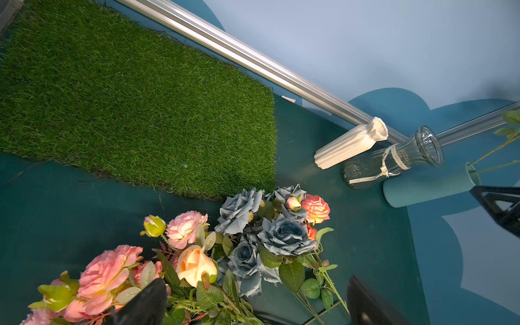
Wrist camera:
Query: am i left of the white ribbed vase at (360,139)
Return a boolean.
Result: true
Query: how much further does the gripper need to advance to be level with the white ribbed vase at (360,139)
Reply in plain English.
Result: Looks like 0.342m.
